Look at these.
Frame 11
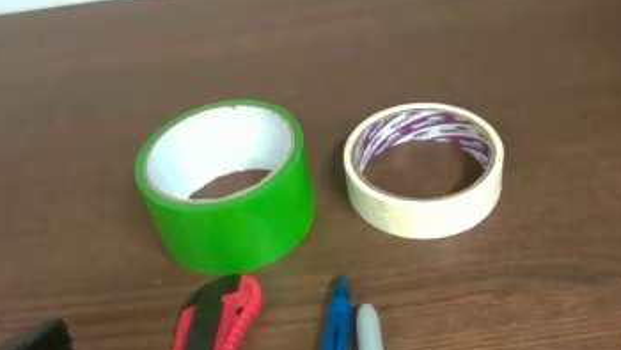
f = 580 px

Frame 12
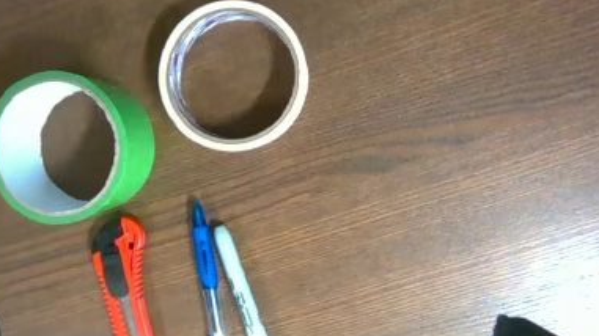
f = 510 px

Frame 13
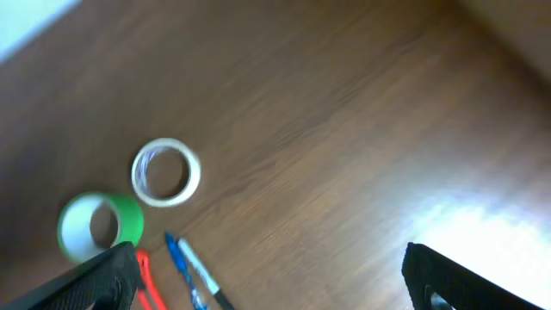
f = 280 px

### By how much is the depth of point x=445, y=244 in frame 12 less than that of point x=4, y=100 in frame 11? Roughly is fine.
15 cm

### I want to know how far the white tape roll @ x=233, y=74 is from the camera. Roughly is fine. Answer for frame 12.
Approximately 33 cm

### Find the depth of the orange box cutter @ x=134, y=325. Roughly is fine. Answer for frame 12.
Approximately 34 cm

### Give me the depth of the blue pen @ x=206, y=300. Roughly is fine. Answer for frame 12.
Approximately 33 cm

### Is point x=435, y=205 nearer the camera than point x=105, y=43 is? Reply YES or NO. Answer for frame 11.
YES

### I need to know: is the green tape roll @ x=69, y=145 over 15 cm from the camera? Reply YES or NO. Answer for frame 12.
YES

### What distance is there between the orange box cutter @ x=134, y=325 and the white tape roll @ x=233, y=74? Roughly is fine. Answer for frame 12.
Approximately 18 cm

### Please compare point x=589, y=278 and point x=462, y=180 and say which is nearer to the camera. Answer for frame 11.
Point x=589, y=278

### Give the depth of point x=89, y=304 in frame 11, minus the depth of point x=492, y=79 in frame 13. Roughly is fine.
-9 cm

